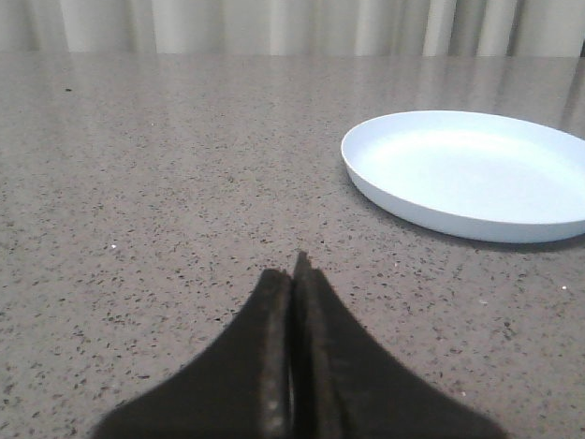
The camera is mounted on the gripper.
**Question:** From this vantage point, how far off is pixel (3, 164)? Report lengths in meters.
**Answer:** 0.344 meters

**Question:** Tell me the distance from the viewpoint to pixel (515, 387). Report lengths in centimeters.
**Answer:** 17.6 centimeters

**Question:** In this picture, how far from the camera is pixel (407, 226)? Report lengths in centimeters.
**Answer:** 27.4 centimeters

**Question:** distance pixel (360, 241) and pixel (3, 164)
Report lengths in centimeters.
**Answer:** 27.3 centimeters

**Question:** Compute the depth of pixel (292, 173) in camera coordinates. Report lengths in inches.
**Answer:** 13.2 inches

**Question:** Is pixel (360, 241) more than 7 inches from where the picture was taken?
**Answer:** yep

